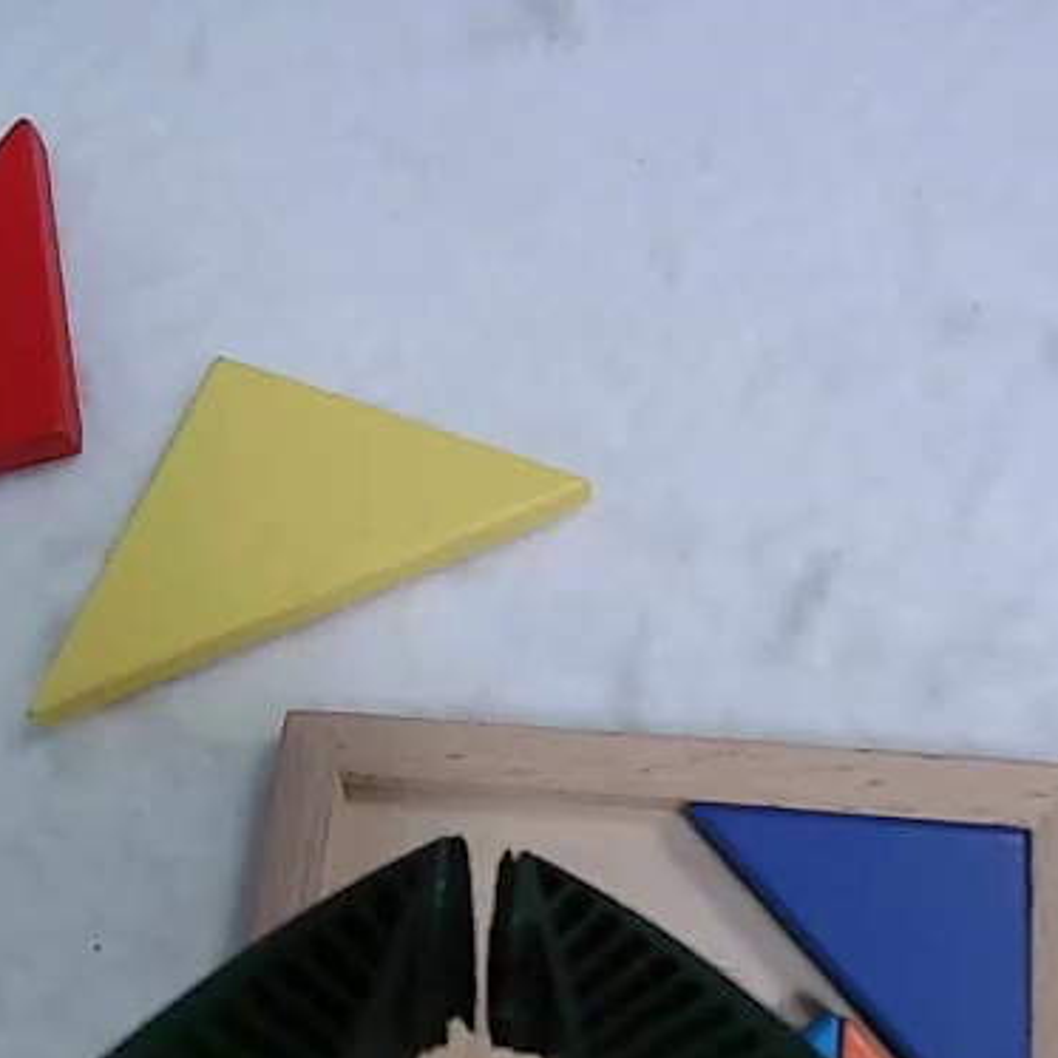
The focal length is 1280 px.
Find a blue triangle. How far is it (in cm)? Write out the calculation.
Location: (897, 923)
Edge pixels: (852, 1004), (1035, 846)
Apparent size = √((1035 − 852)² + (1004 − 846)²) = 242 px
True size ≈ 3.4 cm
Depth = focal length × true size ÷ apparent size = 1280 × 3.4 ÷ 242 = 18.0 cm
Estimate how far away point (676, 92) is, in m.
0.23
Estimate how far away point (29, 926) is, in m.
0.20
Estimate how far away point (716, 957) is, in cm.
18.5
